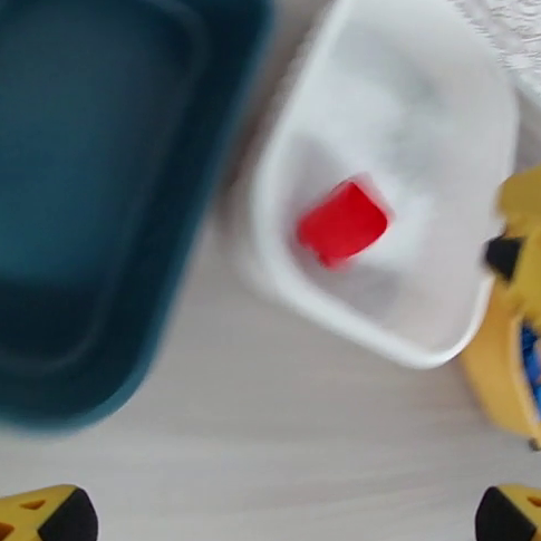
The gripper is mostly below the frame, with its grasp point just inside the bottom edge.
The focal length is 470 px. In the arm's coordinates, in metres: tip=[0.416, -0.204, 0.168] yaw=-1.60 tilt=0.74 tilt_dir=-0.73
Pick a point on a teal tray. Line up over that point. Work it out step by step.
Teal tray: pixel (34, 171)
Spot straight below the gripper: (116, 414)
Gap right in the image ≈ -0.047 m
Gap up in the image ≈ 0.119 m
Image right, in the arm's axes = (cos(yaw), sin(yaw)) = (cos(-1.60), sin(-1.60)) = (-0.029, -1.000)
Image up, in the arm's axes = (-sin(yaw), cos(yaw)) = (1.000, -0.029)
Move = gap right × image right + gap up × image up = -0.047 × (-0.029, -1.000) + 0.119 × (1.000, -0.029) = (0.120, 0.044) m
Goal = tip + move = (0.416, -0.204) + (0.120, 0.044) = (0.536, -0.160) m
Distance to move = √(0.120² + 0.044²) = 0.128 m
Lined up before moving (within 0.02 m)? 0.128 ≥ 0.02, so no
